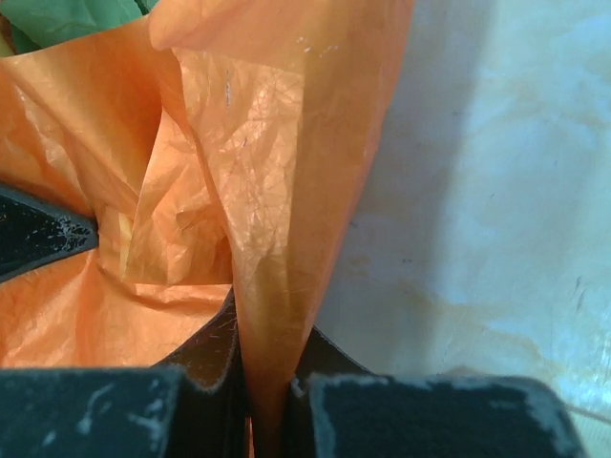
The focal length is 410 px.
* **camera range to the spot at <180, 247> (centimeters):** 13.0
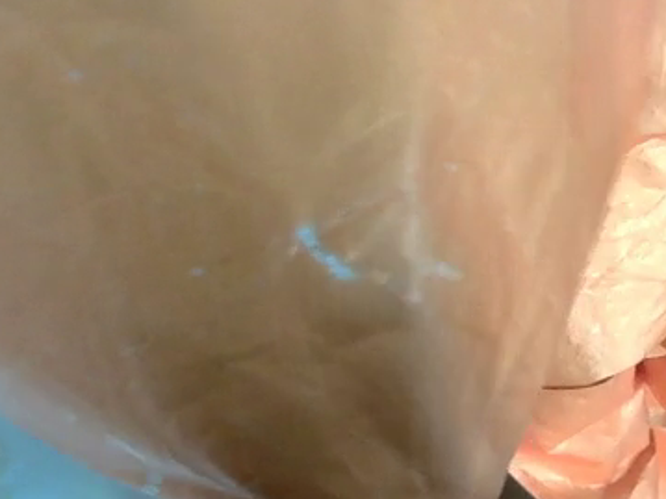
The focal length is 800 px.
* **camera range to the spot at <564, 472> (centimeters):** 16.4
